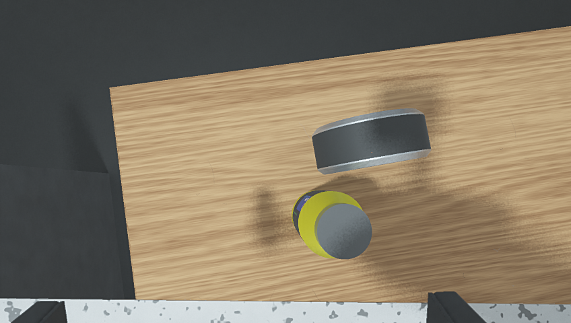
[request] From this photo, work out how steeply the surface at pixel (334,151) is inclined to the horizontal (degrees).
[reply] approx. 50°
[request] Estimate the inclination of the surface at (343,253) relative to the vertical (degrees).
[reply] approx. 90°
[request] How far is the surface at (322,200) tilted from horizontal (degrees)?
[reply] approx. 72°
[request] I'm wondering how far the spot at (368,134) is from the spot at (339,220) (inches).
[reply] approx. 2.9in
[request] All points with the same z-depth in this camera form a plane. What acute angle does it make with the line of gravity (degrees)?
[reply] approx. 86°
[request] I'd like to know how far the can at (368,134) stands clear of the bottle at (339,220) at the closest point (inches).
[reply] approx. 0.5in
